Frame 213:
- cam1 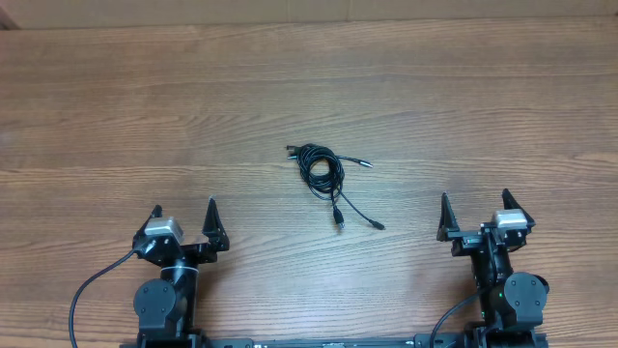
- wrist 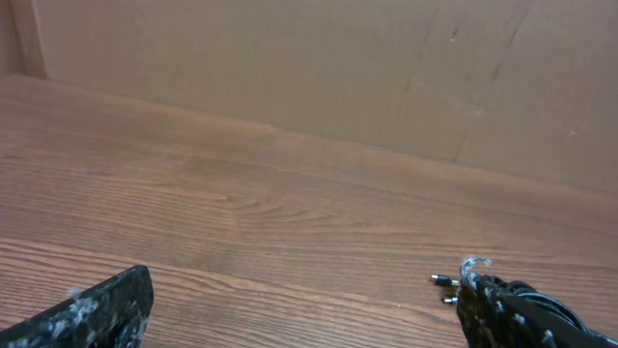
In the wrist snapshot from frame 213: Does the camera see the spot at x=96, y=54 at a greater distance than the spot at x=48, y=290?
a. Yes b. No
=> a. Yes
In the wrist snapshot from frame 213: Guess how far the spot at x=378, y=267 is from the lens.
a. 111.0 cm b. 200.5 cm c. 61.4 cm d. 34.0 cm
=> d. 34.0 cm
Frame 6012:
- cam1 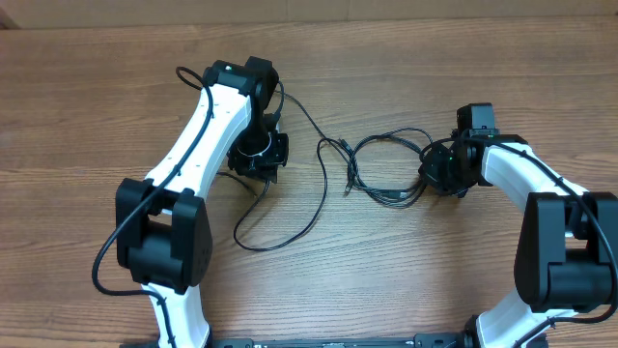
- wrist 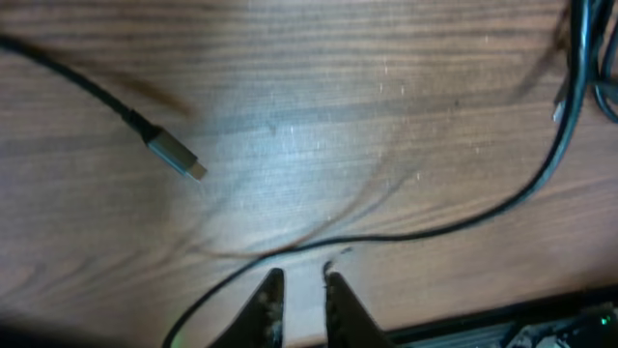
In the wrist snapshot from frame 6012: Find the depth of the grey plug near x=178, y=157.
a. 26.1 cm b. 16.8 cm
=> b. 16.8 cm
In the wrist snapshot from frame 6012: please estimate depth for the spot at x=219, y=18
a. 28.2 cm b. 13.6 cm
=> b. 13.6 cm
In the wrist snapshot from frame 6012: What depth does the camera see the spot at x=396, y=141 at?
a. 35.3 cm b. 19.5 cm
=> b. 19.5 cm
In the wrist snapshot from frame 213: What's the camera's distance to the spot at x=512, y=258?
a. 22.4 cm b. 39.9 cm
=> b. 39.9 cm
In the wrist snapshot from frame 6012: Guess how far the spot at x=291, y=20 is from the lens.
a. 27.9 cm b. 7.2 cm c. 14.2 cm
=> c. 14.2 cm
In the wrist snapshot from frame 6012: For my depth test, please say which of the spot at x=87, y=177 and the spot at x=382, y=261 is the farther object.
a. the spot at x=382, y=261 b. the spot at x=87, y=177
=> a. the spot at x=382, y=261
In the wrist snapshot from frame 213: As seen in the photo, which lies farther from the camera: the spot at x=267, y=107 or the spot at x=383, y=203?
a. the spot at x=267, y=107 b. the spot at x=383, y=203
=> a. the spot at x=267, y=107
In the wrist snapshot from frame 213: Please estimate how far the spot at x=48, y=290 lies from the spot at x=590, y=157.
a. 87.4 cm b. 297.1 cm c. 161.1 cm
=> a. 87.4 cm
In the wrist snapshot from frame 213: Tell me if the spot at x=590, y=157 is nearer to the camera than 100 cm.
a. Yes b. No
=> a. Yes
